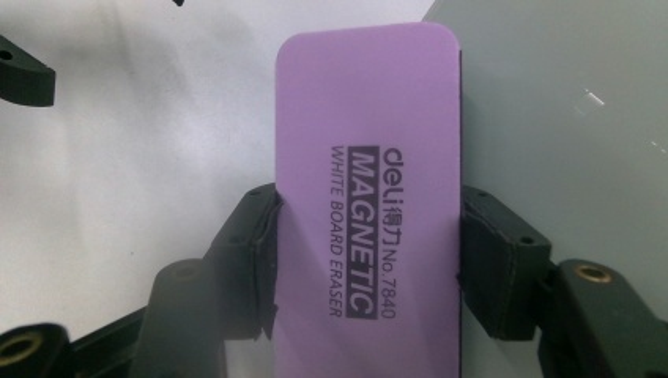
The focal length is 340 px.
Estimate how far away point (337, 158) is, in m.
0.081
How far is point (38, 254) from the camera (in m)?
0.136
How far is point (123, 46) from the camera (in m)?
0.219
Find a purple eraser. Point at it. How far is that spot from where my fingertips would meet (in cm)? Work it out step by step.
Where the fingertips would meet: pixel (360, 208), depth ≈ 11.2 cm
Purple eraser: pixel (367, 325), depth ≈ 7.8 cm
Ahead = object depth − fingertip depth = 7.8 − 11.2 = -3.4 cm
Right of the fingertips ≈ -0.1 cm
Down from the fingertips ≈ 2.5 cm
Distance = √(ahead² + right² + down²) = √((-3.4)² + (-0.1)² + 2.5²) = 4.2 cm
